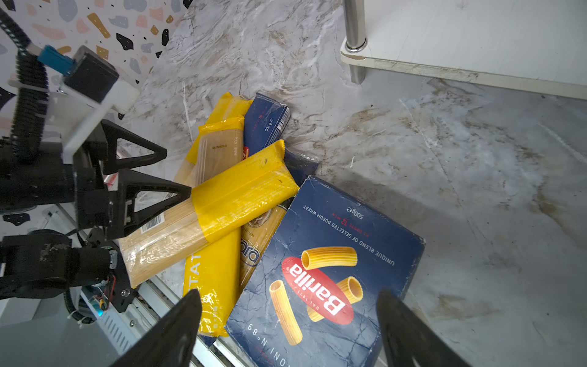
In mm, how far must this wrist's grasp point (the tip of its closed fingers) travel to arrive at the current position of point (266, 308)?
164

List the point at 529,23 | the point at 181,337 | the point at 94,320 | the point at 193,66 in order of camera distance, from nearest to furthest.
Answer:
the point at 181,337, the point at 529,23, the point at 94,320, the point at 193,66

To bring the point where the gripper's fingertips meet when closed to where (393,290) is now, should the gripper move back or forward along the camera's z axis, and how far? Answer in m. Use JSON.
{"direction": "forward", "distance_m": 0.100}

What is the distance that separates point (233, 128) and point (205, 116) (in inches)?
5.64

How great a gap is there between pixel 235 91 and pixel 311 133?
0.210 meters

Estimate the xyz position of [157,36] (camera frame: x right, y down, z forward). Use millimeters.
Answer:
(-402, -418, 631)

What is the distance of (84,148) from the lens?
0.197 metres

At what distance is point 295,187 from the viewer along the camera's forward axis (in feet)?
0.937

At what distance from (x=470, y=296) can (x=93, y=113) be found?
424 millimetres

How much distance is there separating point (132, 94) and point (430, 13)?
36.5 cm

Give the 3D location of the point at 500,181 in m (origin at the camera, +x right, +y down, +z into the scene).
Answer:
(0.256, -0.001, 0.248)

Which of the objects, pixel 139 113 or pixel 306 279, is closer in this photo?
pixel 306 279

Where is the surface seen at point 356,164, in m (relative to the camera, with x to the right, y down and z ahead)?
(0.103, -0.025, 0.313)

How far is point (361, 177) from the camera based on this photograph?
1.001 ft

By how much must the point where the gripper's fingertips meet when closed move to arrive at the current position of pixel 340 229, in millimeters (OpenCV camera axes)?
(57, -2, 133)

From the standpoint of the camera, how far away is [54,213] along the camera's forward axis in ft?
1.771

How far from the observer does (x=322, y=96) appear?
0.369 metres

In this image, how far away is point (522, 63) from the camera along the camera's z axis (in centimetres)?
21.7

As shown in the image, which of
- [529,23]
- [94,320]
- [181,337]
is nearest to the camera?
[181,337]

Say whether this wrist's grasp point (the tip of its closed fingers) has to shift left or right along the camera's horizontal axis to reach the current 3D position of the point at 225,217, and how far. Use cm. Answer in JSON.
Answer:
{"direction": "left", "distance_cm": 8.9}

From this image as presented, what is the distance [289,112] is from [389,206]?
216mm

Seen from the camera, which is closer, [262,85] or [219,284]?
[219,284]

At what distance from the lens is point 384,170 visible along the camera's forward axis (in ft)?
0.975

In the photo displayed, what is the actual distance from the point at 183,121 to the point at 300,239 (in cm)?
40.0

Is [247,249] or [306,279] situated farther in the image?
[247,249]

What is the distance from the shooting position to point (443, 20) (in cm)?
26.0

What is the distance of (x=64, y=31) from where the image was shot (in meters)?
0.479
